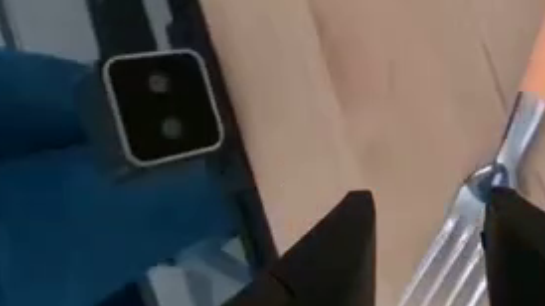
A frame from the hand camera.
**From where this photo was taken, how far away is the surface at (337, 179)? Use a full sentence.**
The camera depth at the surface at (337, 179) is 240 mm.

**Which one is closer up, the surface at (187, 70) or the surface at (404, 277)? Use a full sentence.**
Of the surface at (187, 70) and the surface at (404, 277), nearest the camera position is the surface at (404, 277).

**Give an estimate of the distance between the surface at (414, 142) and the surface at (187, 70). Use a full sentence.**
Measured point to point, the surface at (414, 142) and the surface at (187, 70) are 99 mm apart.

**Based on this photo, what's the distance between the surface at (404, 277) and the surface at (436, 86)? Use a full sentence.**
The surface at (404, 277) and the surface at (436, 86) are 70 mm apart.

**please estimate depth for the surface at (368, 94)
Use a full sentence.**
The distance between the lens and the surface at (368, 94) is 221 mm.

**How far does the surface at (337, 179) sit from the surface at (540, 211)? Use a full sentence.**
The vector from the surface at (540, 211) to the surface at (337, 179) has a length of 148 mm.

**Does the camera see the surface at (414, 142) at a greater distance than the surface at (540, 211)?**
yes

